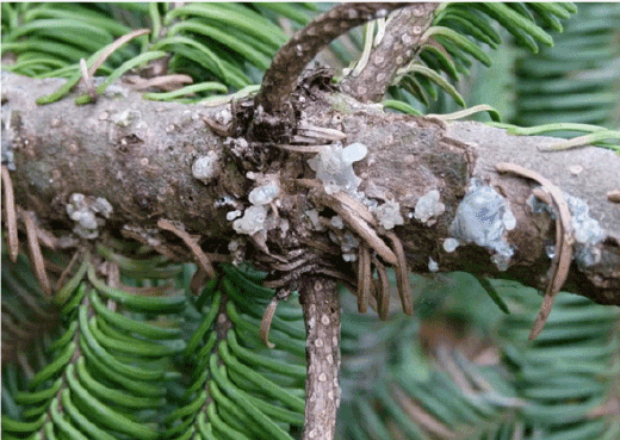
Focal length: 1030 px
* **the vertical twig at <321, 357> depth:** 0.140 m.
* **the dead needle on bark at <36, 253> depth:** 0.163 m.
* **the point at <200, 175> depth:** 0.147 m.
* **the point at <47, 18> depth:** 0.183 m.
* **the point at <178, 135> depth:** 0.151 m.
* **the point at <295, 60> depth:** 0.125 m.
